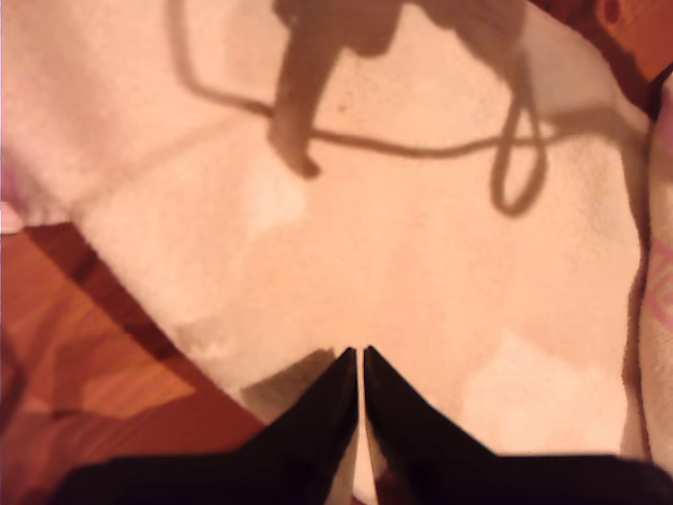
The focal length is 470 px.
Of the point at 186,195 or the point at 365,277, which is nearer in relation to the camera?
the point at 186,195

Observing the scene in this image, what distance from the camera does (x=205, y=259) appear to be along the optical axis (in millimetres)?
128

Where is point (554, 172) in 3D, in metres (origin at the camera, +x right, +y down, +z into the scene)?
(0.083, -0.036, 0.192)

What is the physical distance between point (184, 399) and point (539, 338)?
0.442 ft

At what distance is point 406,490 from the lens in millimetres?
78

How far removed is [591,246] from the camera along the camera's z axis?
7.96 inches

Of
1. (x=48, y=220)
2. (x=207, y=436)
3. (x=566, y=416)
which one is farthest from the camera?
(x=566, y=416)

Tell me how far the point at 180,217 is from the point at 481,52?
12.4 centimetres

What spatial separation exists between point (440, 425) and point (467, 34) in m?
0.14

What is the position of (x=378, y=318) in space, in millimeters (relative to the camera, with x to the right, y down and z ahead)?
(10, 19, 158)

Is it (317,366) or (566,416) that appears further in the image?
(566,416)

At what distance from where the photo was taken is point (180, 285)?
4.89 inches

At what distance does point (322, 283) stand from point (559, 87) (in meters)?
0.13

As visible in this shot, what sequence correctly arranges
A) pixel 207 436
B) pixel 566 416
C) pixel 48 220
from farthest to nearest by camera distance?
pixel 566 416 → pixel 207 436 → pixel 48 220

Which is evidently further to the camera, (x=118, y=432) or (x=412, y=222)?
(x=412, y=222)

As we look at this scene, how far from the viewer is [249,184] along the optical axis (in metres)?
0.14

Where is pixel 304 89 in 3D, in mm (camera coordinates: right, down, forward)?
(-13, -53, 147)

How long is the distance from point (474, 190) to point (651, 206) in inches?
3.91

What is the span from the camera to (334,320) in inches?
5.86

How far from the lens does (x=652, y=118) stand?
228 millimetres

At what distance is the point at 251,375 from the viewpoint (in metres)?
0.13

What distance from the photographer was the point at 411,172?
0.17 meters

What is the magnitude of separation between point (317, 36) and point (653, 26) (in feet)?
0.62
